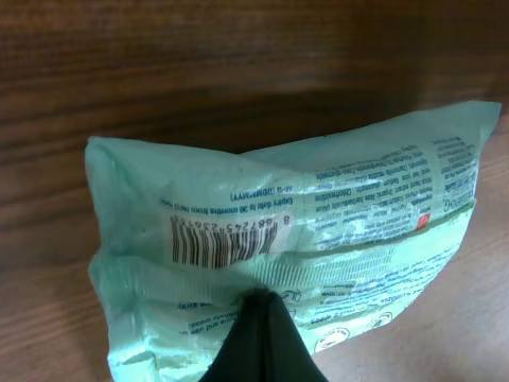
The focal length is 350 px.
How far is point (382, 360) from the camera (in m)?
0.185
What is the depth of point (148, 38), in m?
0.081
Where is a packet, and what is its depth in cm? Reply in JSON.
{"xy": [321, 219], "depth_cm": 8.9}
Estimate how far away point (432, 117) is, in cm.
11.1
